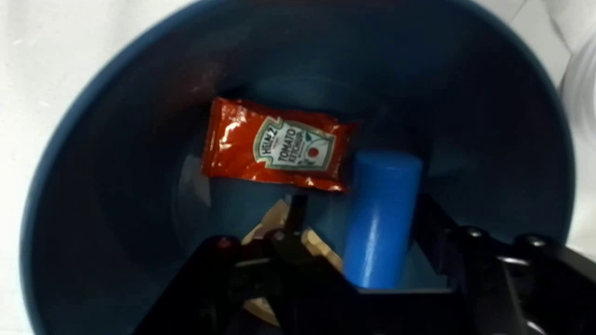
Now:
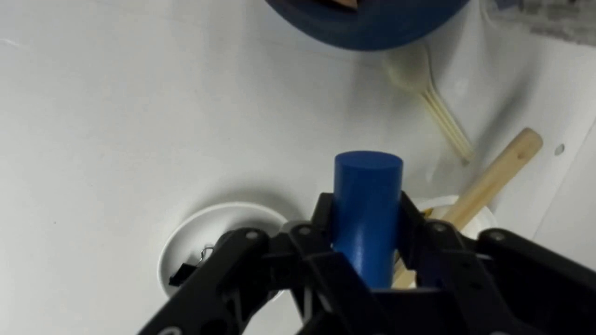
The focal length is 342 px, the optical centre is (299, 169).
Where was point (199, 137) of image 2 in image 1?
out of view
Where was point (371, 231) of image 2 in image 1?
moved
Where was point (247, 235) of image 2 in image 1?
on the gripper
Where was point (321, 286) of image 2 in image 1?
on the gripper
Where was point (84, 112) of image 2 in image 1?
out of view
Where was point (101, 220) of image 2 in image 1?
out of view
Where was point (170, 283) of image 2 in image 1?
out of view
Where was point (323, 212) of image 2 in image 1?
on the gripper
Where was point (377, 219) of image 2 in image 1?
moved
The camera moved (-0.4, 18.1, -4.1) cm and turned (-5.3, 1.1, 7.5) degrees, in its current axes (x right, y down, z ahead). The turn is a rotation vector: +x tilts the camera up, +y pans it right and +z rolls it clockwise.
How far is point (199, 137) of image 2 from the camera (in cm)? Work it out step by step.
Same point in image 1: out of view, so can't triangulate
Depth by eye ≈ 26.1 cm
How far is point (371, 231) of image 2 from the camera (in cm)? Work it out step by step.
Same point in image 1: it moved, so can't triangulate
Depth by eye ≈ 14.9 cm
